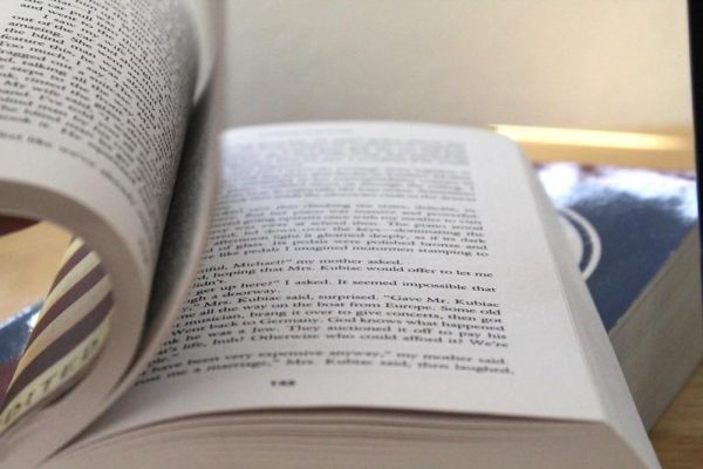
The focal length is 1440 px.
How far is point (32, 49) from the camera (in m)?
0.446
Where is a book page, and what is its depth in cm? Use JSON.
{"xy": [372, 281], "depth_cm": 47.2}
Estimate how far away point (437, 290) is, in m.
0.468
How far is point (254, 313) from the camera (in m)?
0.456
